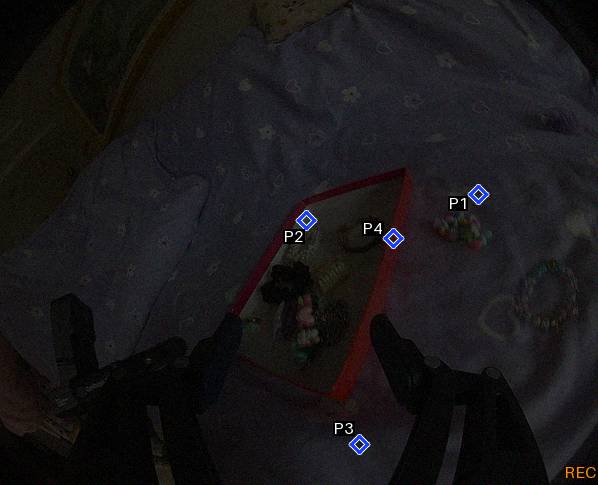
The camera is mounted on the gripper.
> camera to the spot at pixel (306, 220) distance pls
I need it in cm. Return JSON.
{"estimate_cm": 40.6}
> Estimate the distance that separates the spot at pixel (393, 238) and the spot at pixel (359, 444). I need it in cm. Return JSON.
{"estimate_cm": 17.9}
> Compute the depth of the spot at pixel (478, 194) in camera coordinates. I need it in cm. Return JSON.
{"estimate_cm": 19.8}
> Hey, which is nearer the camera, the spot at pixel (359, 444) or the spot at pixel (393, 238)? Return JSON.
{"estimate": "spot at pixel (359, 444)"}
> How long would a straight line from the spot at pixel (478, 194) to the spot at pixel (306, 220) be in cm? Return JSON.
{"estimate_cm": 28.4}
